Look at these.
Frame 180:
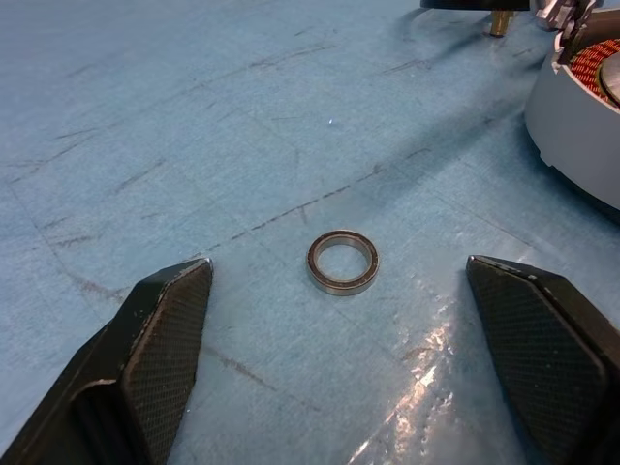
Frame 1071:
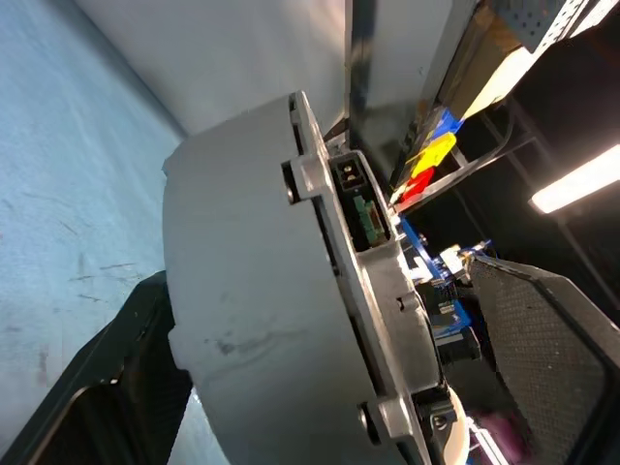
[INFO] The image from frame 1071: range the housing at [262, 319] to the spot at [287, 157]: 3.0 centimetres
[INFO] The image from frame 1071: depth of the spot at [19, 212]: 18.6 centimetres
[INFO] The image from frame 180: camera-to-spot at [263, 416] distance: 8.7 centimetres
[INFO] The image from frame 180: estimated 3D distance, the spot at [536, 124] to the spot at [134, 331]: 13.5 centimetres
